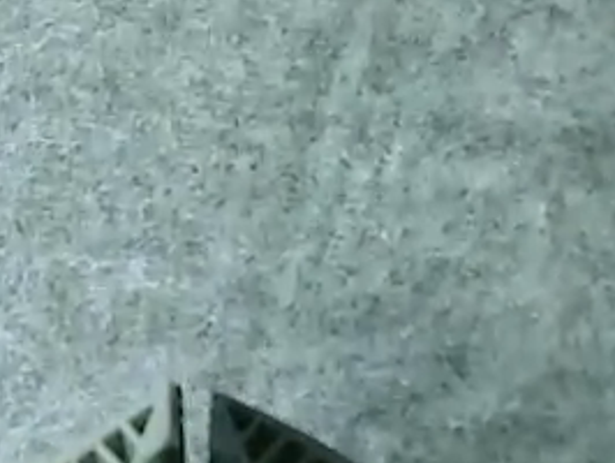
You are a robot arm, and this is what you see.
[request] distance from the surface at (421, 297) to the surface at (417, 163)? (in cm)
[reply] 2.1cm
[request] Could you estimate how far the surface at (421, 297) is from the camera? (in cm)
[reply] 15.9cm
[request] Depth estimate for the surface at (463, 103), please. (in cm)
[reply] 16.3cm
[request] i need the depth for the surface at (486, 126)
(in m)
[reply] 0.162m
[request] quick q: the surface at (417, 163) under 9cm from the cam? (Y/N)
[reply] N
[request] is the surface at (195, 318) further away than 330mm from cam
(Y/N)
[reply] N
